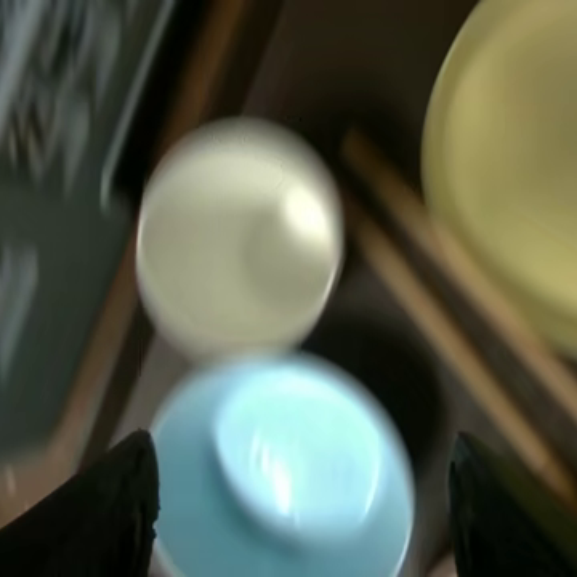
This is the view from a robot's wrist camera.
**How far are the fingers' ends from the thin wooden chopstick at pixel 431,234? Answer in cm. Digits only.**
18.0

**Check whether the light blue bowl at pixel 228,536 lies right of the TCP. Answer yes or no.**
no

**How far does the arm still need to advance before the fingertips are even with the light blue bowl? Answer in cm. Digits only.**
11.4

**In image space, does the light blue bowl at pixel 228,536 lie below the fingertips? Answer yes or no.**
yes

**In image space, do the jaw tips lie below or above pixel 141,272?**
below

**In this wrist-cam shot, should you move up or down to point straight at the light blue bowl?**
down

